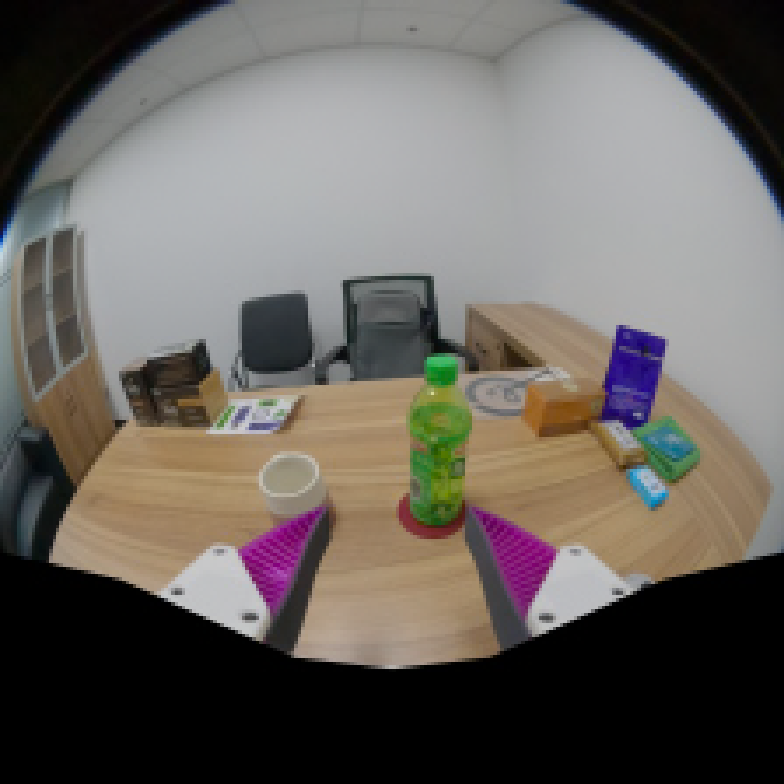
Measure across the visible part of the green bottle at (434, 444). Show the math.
Actual size ≈ 5.6 cm
Edge pixels: (412, 442), (468, 447)
Apparent size = √((468 - 412)² + (447 - 442)²) = 56 px
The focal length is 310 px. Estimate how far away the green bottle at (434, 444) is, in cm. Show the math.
Distance from the camera = focal length · actual size / apparent size = 310 · 5.6 / 56 = 31.0 cm
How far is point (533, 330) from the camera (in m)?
1.048
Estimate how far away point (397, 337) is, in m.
1.213
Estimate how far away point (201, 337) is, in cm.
156.5
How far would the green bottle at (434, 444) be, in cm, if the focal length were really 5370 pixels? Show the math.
Distance from the camera = focal length · actual size / apparent size = 5370 · 5.6 / 56 = 537.0 cm
